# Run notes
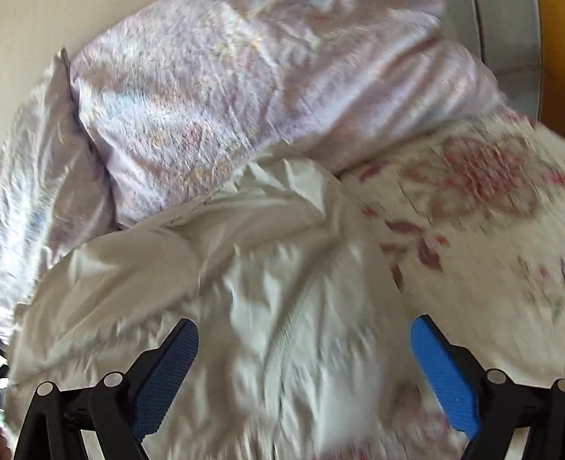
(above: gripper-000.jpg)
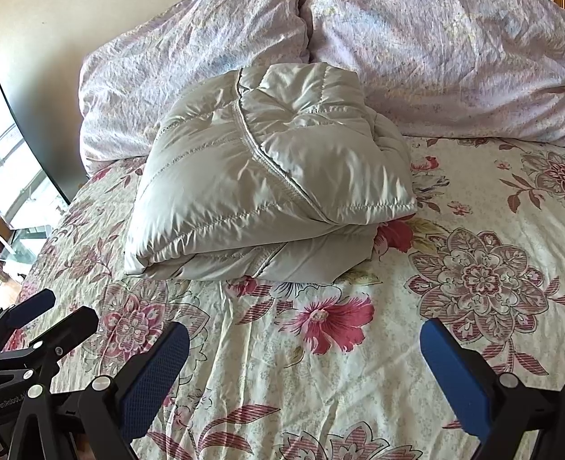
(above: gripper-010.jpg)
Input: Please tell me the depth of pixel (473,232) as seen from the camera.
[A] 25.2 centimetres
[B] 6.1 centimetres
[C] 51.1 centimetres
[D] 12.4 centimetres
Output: [A]
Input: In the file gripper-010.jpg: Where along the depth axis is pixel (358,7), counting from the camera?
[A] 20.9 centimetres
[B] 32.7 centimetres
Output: [B]
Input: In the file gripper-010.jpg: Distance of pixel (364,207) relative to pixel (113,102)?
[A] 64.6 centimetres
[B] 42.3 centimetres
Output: [A]
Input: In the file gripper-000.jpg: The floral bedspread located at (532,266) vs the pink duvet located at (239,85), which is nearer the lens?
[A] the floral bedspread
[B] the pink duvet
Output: [A]
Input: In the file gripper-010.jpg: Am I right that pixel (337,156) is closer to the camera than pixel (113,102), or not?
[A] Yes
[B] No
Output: [A]
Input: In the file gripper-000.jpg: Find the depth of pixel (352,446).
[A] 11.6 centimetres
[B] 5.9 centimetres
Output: [A]
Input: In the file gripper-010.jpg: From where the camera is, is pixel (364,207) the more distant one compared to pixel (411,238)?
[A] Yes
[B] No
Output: [B]
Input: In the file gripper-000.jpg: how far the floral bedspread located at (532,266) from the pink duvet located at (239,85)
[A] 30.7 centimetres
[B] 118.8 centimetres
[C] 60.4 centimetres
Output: [A]
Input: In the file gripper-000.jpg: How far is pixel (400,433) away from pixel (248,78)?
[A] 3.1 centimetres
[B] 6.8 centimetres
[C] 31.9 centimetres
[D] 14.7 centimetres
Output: [C]
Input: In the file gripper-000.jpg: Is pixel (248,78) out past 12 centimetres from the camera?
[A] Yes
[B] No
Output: [A]
